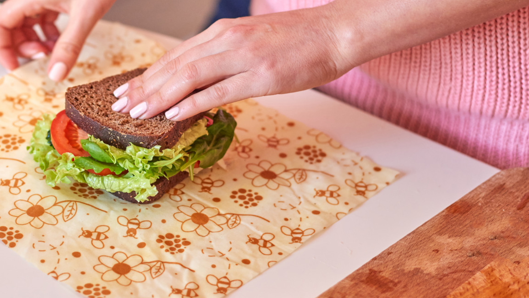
- The red tomato slice at [71, 139] is how far from the camera? Tell me briefly.
- Around 21.3 inches.
- Estimate the camera's range to the top bread slice at [115, 123]. Tell me briefly.
- About 20.6 inches.
- Please tell me how long the sandwich at [124, 144] is. Tell me briefly.
- Roughly 5.3 inches at its longest.
- What's the camera depth reading for the bottom bread slice at [160, 187]? Tell me briefly.
- 20.4 inches.
